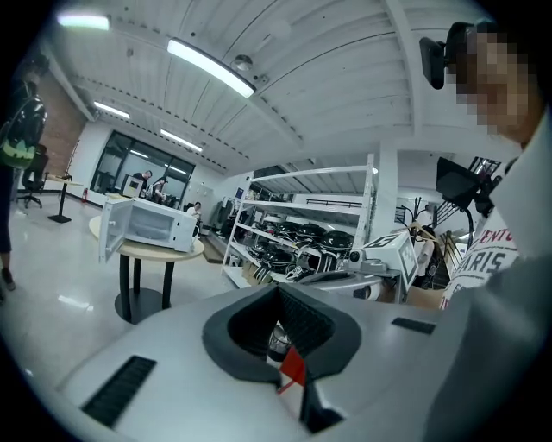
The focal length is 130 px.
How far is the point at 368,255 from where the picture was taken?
6.45 inches

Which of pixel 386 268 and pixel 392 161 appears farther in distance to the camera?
pixel 392 161

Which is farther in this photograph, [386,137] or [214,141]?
[214,141]

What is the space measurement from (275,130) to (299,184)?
1385 mm

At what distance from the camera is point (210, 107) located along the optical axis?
6.495 ft

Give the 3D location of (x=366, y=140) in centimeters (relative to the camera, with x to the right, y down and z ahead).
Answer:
(157.8, -141.8, 181.0)

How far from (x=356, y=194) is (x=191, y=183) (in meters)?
5.204

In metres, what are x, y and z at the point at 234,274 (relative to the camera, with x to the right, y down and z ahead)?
(-0.781, 0.990, 2.260)

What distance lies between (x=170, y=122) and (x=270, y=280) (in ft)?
13.836

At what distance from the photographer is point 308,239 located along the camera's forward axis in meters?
1.360

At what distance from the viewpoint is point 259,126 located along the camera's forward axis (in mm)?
2372

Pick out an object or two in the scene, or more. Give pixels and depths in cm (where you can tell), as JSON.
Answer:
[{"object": "round wood-topped worktop", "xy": [173, 251], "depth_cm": 77.7}, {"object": "white microwave", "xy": [147, 226]}]

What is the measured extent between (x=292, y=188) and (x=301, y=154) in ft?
4.075

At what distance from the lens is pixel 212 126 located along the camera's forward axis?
259.0cm

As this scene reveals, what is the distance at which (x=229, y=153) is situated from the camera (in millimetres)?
3750

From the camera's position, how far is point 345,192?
5.775ft

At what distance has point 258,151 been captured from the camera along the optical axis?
10.983 ft
